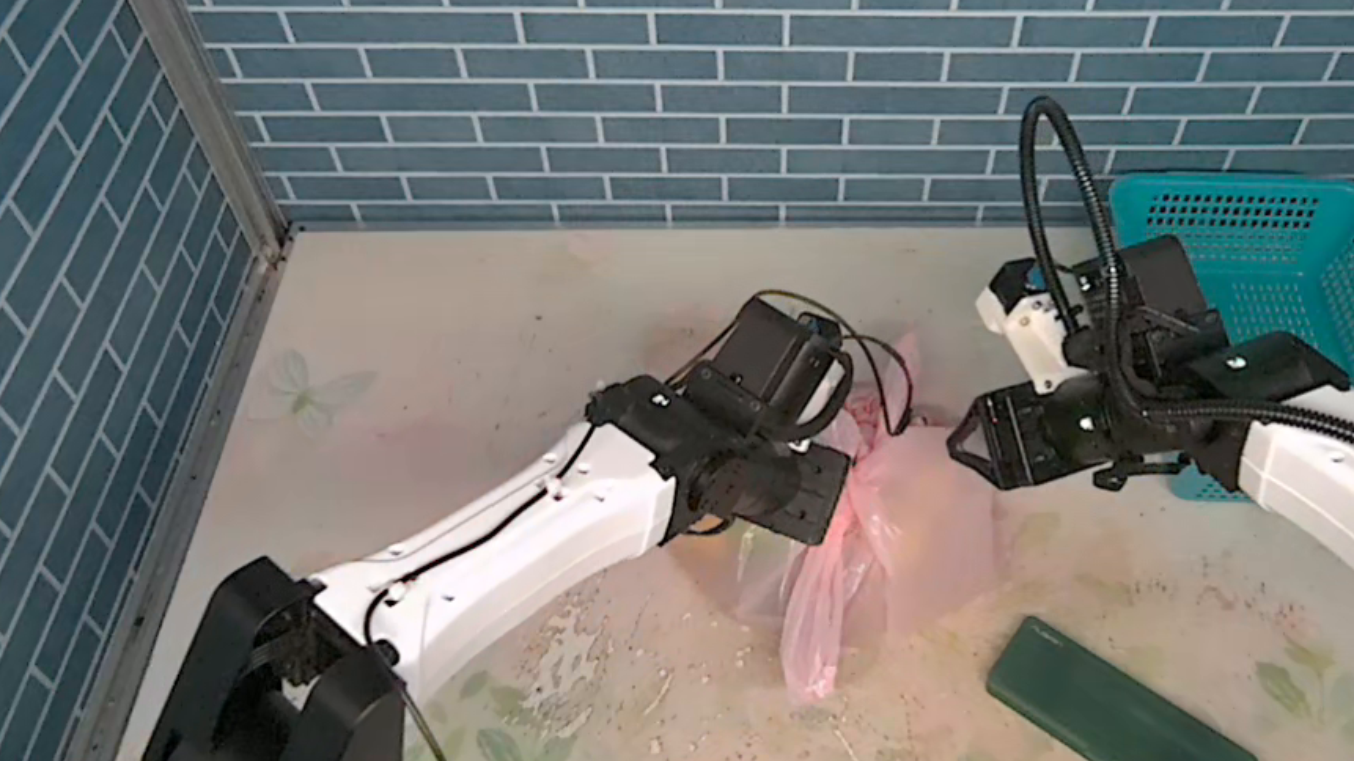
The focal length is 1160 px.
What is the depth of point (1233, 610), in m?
0.965
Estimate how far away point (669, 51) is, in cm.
111.0
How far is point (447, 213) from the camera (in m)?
1.274
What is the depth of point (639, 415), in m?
0.619
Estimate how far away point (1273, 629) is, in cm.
95.4
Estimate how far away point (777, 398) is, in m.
0.684
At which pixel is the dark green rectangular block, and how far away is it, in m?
(1162, 750), 0.873 m
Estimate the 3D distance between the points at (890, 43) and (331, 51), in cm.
53.4
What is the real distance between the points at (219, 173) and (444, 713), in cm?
62.6
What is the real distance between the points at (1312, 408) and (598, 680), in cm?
58.4
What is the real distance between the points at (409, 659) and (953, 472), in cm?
65.2
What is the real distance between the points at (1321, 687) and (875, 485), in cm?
39.2
